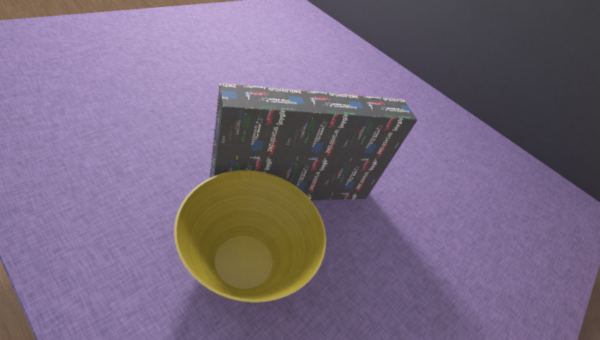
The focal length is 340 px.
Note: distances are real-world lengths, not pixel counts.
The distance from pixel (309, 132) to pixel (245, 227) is 15.5 centimetres.
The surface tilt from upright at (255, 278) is 90 deg.
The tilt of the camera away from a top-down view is 45 deg.
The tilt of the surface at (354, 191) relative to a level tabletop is 90 deg.
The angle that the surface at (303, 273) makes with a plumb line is 26 deg.
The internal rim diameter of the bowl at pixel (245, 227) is 16.4 centimetres.
